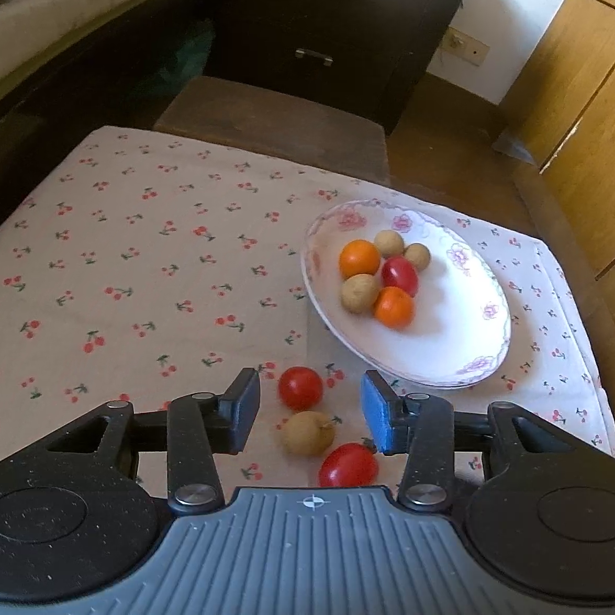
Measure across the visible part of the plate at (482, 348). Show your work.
Real size ≈ 18.1 cm
Opposite edges: (314, 221), (498, 367)
Apparent size = √((498 - 314)² + (367 - 221)²) = 235 px
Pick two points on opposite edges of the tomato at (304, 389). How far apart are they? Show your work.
Real size ≈ 2.8 cm
Opposite edges: (277, 389), (323, 389)
Apparent size = 323 - 277 = 46 px
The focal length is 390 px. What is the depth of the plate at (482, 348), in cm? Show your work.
Distance from the camera = focal length · real size / apparent size = 390 · 18.1 / 235 = 30.0 cm
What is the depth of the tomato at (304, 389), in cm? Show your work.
Distance from the camera = focal length · real size / apparent size = 390 · 2.8 / 46 = 23.7 cm
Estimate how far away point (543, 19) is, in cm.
93.5
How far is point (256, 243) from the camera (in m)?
0.32
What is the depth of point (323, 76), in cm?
88.5
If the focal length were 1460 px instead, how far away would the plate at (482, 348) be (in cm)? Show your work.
Distance from the camera = focal length · real size / apparent size = 1460 · 18.1 / 235 = 112.5 cm
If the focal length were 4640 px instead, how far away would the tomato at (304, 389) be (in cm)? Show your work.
Distance from the camera = focal length · real size / apparent size = 4640 · 2.8 / 46 = 282.4 cm
